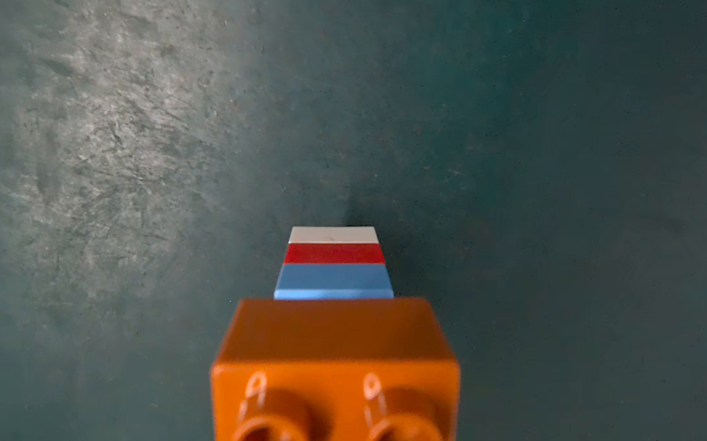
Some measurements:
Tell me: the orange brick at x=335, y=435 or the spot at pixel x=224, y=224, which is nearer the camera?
orange brick at x=335, y=435
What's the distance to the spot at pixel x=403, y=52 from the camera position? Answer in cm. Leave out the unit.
19.5
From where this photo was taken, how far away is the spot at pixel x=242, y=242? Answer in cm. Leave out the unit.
20.8
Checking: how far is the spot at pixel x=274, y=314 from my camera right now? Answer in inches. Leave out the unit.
2.6
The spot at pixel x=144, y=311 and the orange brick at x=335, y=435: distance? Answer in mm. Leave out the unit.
188
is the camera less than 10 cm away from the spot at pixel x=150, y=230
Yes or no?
No
